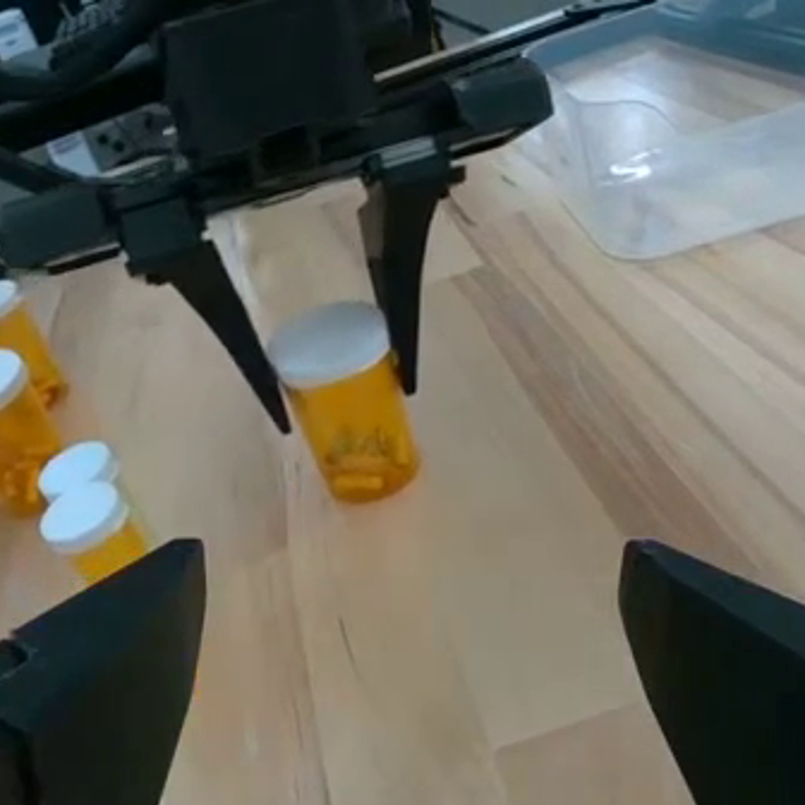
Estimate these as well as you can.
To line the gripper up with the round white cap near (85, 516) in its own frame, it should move 94 mm to the left and 53 mm down.
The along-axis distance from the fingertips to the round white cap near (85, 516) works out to 122 mm.
